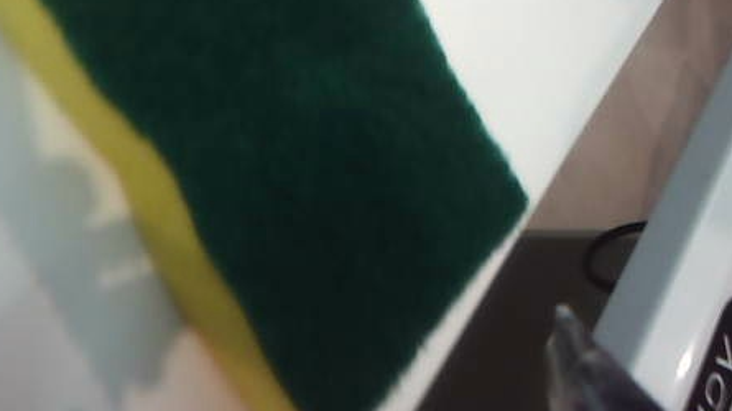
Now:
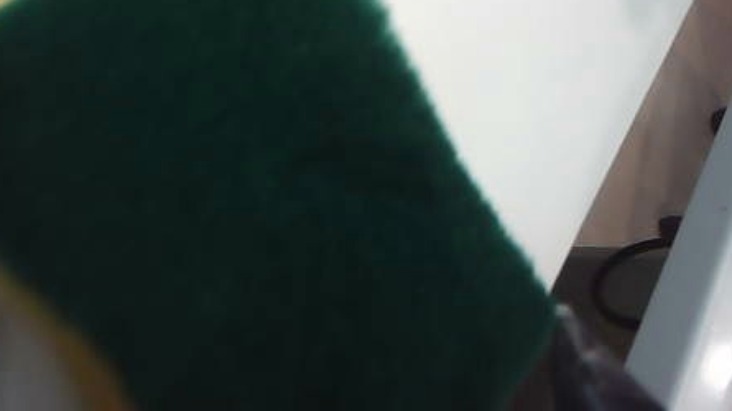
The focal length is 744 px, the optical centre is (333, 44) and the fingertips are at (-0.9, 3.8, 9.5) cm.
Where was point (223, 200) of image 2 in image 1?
[254, 68]
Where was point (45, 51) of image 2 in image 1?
out of view
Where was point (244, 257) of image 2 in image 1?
[268, 116]
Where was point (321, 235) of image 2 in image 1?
[330, 110]
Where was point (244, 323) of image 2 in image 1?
[266, 169]
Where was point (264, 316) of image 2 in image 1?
[282, 166]
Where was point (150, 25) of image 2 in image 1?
out of view
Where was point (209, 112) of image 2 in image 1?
out of view
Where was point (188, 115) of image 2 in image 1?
out of view
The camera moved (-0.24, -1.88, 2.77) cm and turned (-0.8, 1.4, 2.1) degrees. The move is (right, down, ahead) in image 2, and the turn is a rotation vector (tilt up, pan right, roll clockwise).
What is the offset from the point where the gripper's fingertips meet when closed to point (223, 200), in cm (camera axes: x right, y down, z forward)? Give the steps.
Match in image 1: (254, 68)
Lens distortion: small
Without the rotation = (254, 68) rotated by (0.8, -1.4, -2.1) degrees = (236, 61)
Disparity in y = 61 - 200 = -139 px
Pixels from centre = 61 - 44 = 17 px
Depth = (focal length × move down - pixels from centre × move ahead) / disparity = (744 × (-1.88) - 17 × 2.77) / (-139) = (-1398.72 - 47.09) / (-139) = -1445.81 / (-139) = 10.4 cm
Right of the camera = (x - centre x) × depth / focal length = (223 - 333) × 10.4 / 744 = -1.5 cm
Down from the camera = (y - centre y) × depth / focal length = (200 - 44) × 10.4 / 744 = 2.2 cm
From the fingertips = (right, down, depth) - fingertips = (-1.5, 2.2, 10.4) - (-0.9, 3.8, 9.5) = (-0.6, -1.6, 0.9) cm
Between the fingers? no
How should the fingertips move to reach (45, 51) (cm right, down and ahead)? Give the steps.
Match in image 1: out of view, so can't triangulate
Depth ≈ 9.1 cm
Right of the camera = (x - centre x) × depth / focal length = (45 - 333) × 9.1 / 744 = -3.5 cm
Down from the camera = (y - centre y) × depth / focal length = (51 - 44) × 9.1 / 744 = 0.1 cm
From the fingertips = (right, down, depth) - fingertips = (-3.5, 0.1, 9.1) - (-0.9, 3.8, 9.5) = (-2.6, -3.7, -0.4) cm
Between the fingers? no
